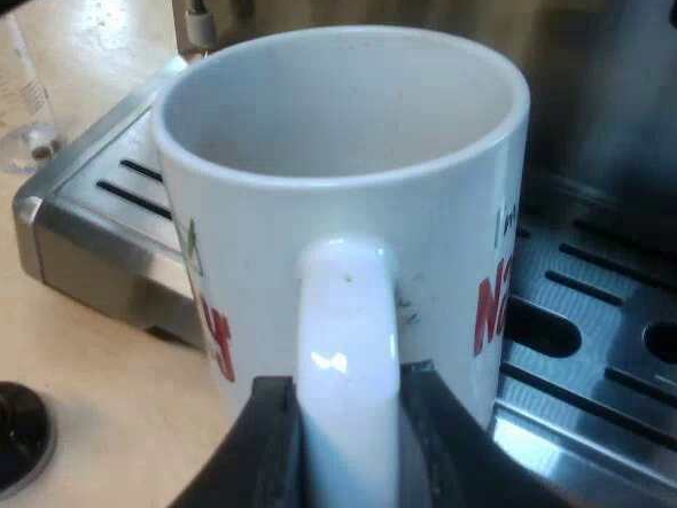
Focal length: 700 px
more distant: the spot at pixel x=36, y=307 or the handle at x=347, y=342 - The spot at pixel x=36, y=307.
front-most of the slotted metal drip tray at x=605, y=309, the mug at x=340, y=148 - The mug.
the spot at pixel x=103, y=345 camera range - 0.322 m.
